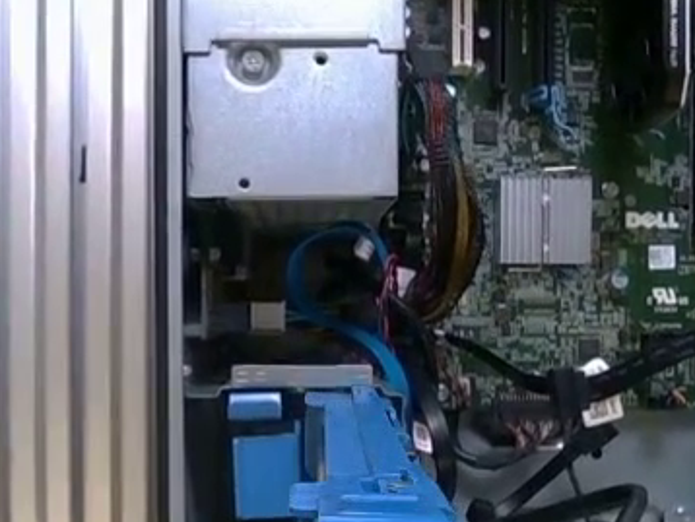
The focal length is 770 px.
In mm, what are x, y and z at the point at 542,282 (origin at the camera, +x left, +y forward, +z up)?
(-94, 378, -11)

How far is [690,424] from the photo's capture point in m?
0.391

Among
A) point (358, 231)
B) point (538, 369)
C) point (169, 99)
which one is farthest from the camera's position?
point (538, 369)

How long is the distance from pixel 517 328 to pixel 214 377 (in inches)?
7.15

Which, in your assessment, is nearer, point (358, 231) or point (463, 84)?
point (358, 231)

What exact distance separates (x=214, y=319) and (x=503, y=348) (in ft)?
0.571

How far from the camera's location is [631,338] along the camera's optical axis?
37.9cm

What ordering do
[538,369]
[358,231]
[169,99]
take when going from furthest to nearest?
[538,369] > [358,231] > [169,99]

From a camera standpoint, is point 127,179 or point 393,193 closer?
point 393,193

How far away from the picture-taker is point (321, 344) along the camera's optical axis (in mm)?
291

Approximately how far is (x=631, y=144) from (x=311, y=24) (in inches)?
8.36

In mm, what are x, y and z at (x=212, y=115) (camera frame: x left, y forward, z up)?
(40, 228, 42)

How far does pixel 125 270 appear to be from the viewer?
394 mm

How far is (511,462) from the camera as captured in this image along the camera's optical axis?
0.367m

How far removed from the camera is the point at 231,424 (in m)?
0.233

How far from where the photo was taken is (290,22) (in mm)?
230

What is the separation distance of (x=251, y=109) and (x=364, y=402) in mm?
92

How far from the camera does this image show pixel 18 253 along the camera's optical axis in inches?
15.29

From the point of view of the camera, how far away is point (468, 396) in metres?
0.371

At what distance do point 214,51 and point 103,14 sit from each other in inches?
7.92

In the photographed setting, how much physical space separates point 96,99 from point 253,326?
0.183m

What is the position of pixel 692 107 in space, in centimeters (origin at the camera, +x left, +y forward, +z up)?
(-16.5, 38.4, 7.3)

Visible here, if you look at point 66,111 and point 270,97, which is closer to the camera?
point 270,97
